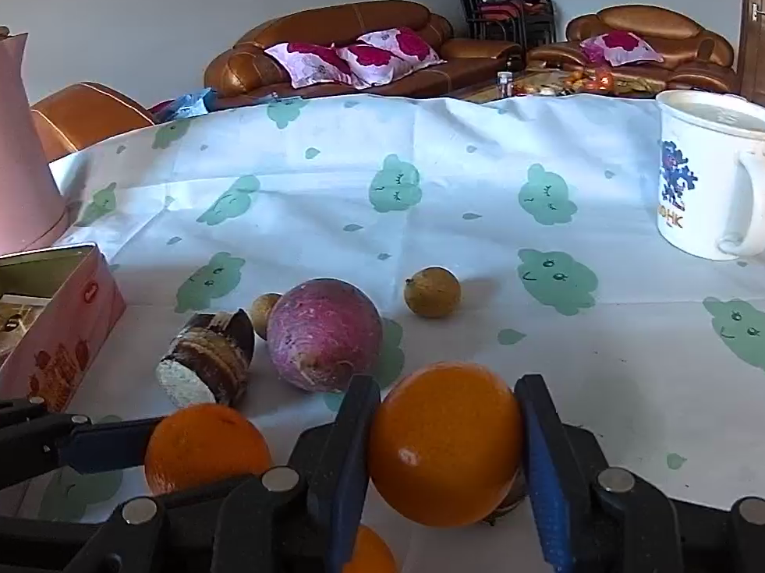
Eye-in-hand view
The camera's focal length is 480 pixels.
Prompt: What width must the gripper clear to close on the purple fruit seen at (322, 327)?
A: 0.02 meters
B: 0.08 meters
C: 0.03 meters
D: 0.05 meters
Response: D: 0.05 meters

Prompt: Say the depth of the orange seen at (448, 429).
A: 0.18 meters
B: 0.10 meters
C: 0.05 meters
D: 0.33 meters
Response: B: 0.10 meters

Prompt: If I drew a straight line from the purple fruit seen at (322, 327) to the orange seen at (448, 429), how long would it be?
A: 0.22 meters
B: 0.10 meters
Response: B: 0.10 meters

